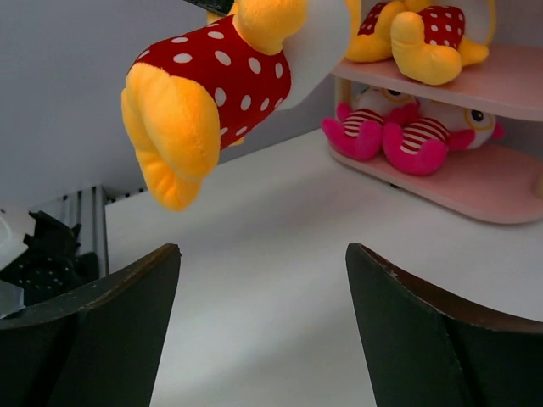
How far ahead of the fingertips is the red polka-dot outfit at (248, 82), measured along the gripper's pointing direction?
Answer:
Close to 3.2 inches.
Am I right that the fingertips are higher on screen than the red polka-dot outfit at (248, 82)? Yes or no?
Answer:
No.
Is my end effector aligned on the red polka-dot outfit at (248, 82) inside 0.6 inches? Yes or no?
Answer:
no
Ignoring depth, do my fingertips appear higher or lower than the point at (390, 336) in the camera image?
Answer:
In the camera image, the fingertips appear higher than the point at (390, 336).
